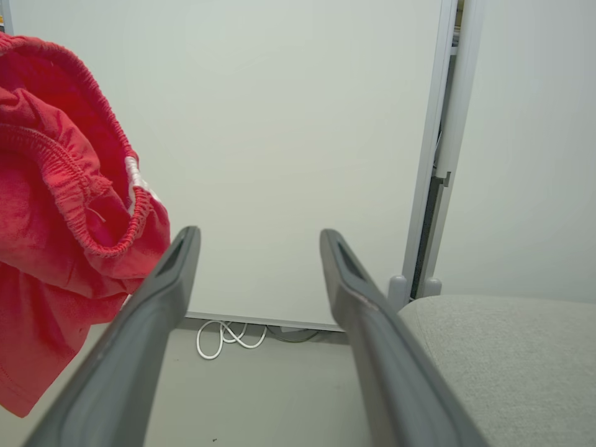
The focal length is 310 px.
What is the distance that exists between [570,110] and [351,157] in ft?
1.442

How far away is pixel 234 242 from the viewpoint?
2.561 feet

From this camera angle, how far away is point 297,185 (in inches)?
28.54

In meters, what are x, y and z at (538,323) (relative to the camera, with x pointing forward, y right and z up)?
(0.428, 0.318, -0.132)

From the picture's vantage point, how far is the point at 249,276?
0.812m

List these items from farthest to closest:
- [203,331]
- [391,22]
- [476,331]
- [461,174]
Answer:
[203,331]
[461,174]
[391,22]
[476,331]

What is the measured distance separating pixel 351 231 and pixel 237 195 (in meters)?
0.292

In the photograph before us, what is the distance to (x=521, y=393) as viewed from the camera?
318 millimetres

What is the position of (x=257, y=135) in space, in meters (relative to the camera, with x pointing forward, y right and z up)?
(0.690, -0.093, 0.203)

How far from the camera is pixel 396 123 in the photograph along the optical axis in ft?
2.209

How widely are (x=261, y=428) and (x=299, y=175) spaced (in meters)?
0.560

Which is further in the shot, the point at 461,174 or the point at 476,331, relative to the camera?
the point at 461,174

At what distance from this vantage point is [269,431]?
0.629 m

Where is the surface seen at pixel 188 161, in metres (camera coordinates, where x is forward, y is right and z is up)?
(0.716, -0.268, 0.151)

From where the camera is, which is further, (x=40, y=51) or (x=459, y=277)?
(x=459, y=277)

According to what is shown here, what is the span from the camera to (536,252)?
752 mm

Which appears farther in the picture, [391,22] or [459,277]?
[459,277]

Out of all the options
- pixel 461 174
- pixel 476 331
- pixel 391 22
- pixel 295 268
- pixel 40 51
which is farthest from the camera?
pixel 295 268

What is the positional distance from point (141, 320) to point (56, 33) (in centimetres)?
89.8

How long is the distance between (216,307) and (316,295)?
287 millimetres

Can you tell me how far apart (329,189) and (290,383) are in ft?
1.594

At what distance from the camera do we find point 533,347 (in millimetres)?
379

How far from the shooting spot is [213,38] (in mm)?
626
